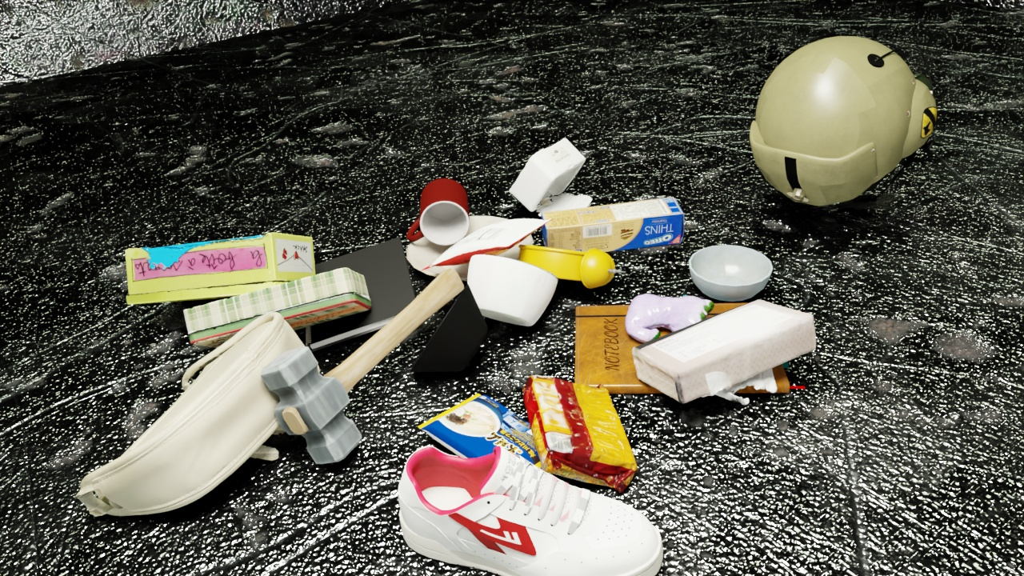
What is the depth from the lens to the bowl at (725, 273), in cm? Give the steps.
Edge pixels: (688, 268), (773, 268)
Actual span across the line of sight ≈ 11.2 cm
Apparent span = 773 − 688 = 85 px
Focal length ≈ 730 px
Distance = focal length × actual span ÷ apparent span = 730 × 11.2 ÷ 85 = 96.2 cm
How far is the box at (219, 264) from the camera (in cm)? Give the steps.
Edge pixels: (126, 280), (314, 258)
Actual span across the line of sight ≈ 25.6 cm
Apparent span = √((314 − 126)² + (280 − 258)²) = 189 px
Distance = focal length × actual span ÷ apparent span = 730 × 25.6 ÷ 189 = 98.9 cm
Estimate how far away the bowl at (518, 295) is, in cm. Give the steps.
Edge pixels: (467, 279), (551, 299)
Actual span across the line of sight ≈ 11.0 cm
Apparent span = √((551 − 467)² + (299 − 279)²) = 86 px
Distance = focal length × actual span ÷ apparent span = 730 × 11.0 ÷ 86 = 93.4 cm
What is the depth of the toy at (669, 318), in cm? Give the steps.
Edge pixels: (626, 332), (711, 301)
Actual span across the line of sight ≈ 10.9 cm
Apparent span = √((711 − 626)² + (332 − 301)²) = 90 px
Distance = focal length × actual span ÷ apparent span = 730 × 10.9 ÷ 90 = 88.4 cm
